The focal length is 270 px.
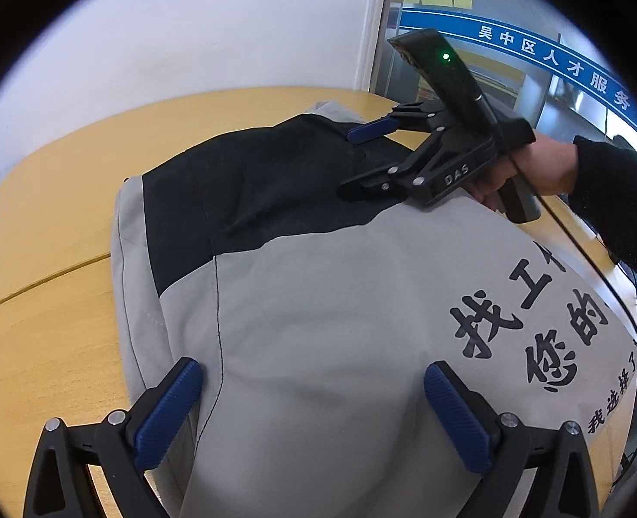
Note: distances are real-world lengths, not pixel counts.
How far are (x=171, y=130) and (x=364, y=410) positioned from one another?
545 millimetres

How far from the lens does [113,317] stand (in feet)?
0.486

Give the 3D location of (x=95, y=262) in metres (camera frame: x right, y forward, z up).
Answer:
(-0.203, 0.179, 0.002)

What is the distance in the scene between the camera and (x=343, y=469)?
0.083m

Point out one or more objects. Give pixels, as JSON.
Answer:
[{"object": "wooden table", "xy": [42, 251]}, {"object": "glass partition", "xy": [484, 47]}]

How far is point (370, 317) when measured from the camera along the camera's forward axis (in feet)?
0.420

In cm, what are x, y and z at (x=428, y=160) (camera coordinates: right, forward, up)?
(7.3, 15.7, 6.6)

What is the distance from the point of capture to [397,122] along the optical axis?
210 mm

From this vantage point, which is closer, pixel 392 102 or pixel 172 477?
pixel 172 477

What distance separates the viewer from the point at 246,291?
0.135 meters

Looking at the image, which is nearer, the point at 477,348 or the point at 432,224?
the point at 477,348

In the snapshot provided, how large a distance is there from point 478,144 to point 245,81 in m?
0.851

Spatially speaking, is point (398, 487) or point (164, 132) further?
point (164, 132)

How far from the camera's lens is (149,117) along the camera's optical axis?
504mm

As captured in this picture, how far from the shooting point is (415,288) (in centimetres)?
13.8

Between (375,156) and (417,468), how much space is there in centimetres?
21.9

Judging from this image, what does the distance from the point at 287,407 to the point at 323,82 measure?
1.017m

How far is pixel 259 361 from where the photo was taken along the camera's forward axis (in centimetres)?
11.2
